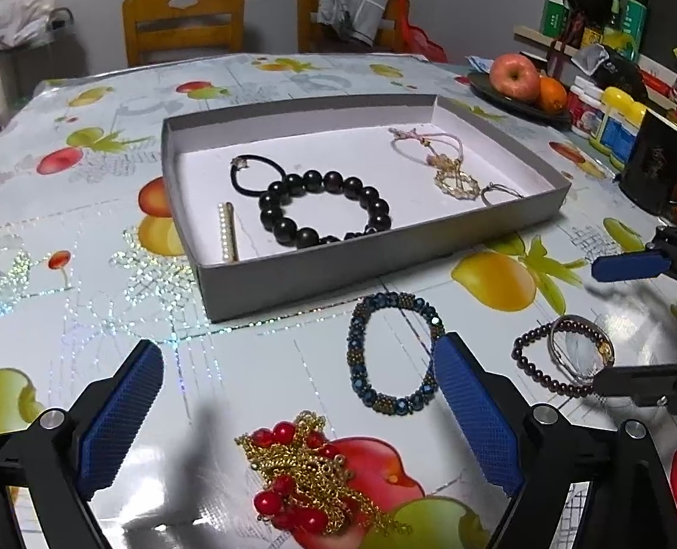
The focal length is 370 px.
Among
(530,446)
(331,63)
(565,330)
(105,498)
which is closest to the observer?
(530,446)

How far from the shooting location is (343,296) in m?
0.20

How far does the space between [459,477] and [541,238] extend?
204 mm

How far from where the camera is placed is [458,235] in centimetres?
21.5

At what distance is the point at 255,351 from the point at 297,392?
28 mm

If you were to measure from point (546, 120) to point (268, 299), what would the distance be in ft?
1.90

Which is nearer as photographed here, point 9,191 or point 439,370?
point 439,370

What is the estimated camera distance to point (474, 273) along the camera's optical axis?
0.728ft

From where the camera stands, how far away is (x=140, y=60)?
0.94m

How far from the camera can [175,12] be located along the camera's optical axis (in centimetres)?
88.2

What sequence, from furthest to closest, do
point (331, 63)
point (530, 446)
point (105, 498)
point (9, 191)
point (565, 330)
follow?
point (331, 63), point (9, 191), point (565, 330), point (105, 498), point (530, 446)

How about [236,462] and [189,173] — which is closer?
[236,462]

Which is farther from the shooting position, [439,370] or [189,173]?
[189,173]

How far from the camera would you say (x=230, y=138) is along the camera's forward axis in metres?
0.30

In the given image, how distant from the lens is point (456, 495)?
12.5cm

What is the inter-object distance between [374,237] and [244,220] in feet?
0.31

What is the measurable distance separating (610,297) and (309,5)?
125.7 cm

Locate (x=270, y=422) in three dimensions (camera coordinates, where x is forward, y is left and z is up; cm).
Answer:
(14.1, 2.7, -6.2)

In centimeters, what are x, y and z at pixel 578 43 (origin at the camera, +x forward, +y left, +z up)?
(75.8, -75.8, 66.5)

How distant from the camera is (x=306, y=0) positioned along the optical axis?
0.99 m

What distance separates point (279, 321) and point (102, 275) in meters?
0.11

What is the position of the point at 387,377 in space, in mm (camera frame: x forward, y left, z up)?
(163, -23, -48)

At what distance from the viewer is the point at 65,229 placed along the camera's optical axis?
202 millimetres
